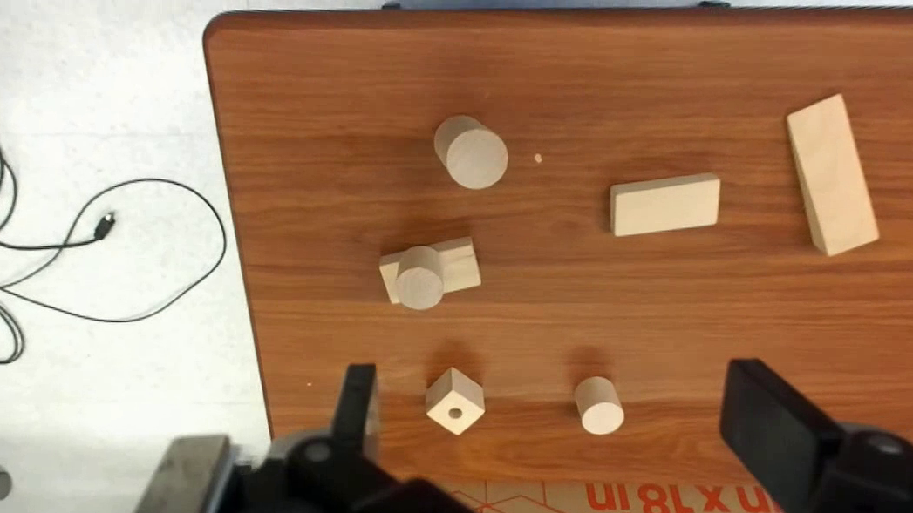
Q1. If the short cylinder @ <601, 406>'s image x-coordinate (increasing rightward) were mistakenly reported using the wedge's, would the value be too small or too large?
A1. too large

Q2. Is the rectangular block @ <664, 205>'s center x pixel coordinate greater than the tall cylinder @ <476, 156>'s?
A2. yes

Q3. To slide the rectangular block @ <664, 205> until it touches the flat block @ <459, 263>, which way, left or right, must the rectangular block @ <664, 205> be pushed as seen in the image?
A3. left

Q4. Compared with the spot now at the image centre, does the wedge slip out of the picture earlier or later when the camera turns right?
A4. later

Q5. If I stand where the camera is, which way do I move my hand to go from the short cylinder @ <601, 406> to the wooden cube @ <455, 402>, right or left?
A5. left

